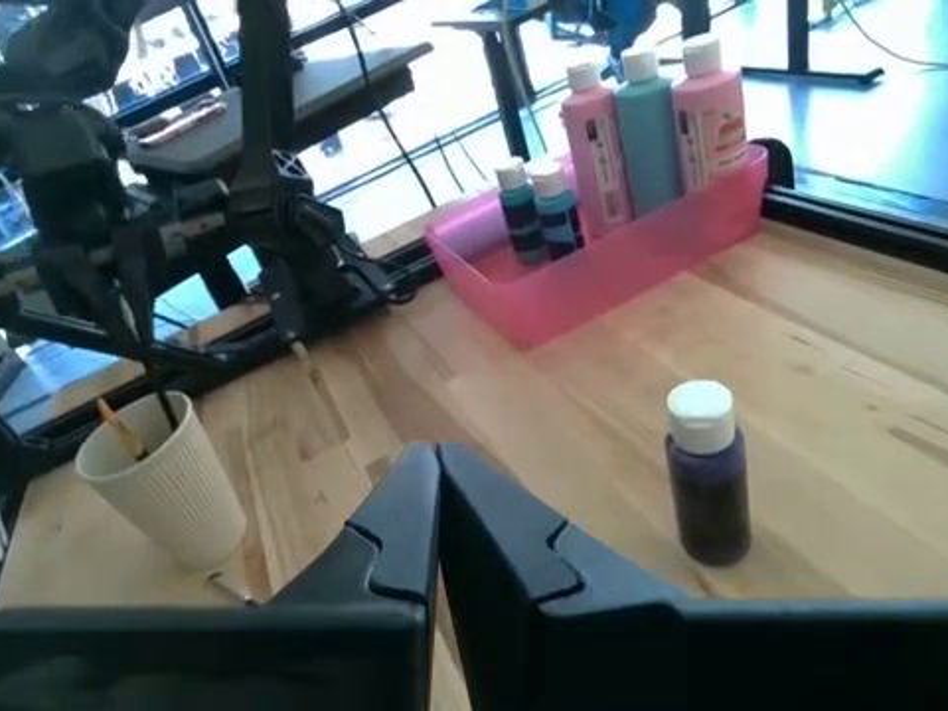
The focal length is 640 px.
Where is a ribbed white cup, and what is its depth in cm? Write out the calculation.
Location: (170, 494)
Edges: (132, 522), (210, 443)
Span in the image = √((210 - 132)² + (522 - 443)²) = 111 px
Real span ≈ 6.9 cm
Depth = focal length × real span / span in the image = 640 × 6.9 / 111 = 39.8 cm
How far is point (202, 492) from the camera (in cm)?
42.4
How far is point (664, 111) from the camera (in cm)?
50.9
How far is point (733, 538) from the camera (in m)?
0.31
